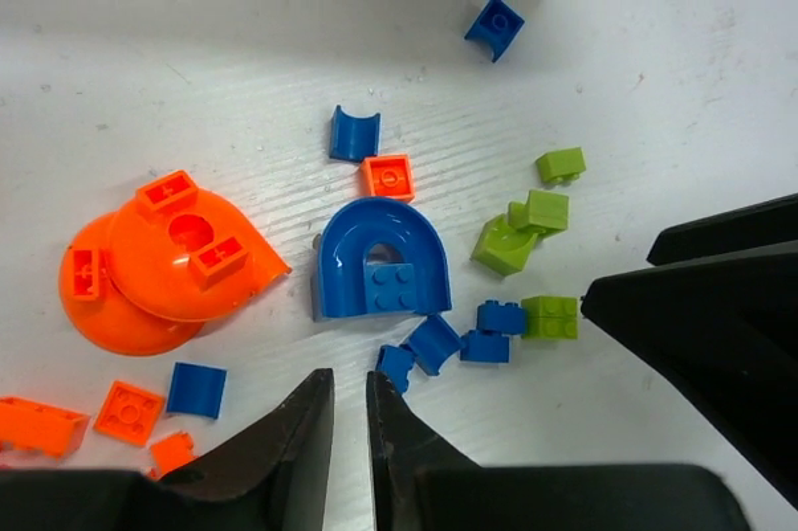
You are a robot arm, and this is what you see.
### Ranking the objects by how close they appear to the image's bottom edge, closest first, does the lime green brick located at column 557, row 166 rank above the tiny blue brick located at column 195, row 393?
No

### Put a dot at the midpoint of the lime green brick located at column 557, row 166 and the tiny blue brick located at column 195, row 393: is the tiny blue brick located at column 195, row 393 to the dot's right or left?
Left

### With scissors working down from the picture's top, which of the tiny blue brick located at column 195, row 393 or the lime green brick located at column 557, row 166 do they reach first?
The lime green brick

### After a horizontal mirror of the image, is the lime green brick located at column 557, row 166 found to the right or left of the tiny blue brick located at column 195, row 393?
Left

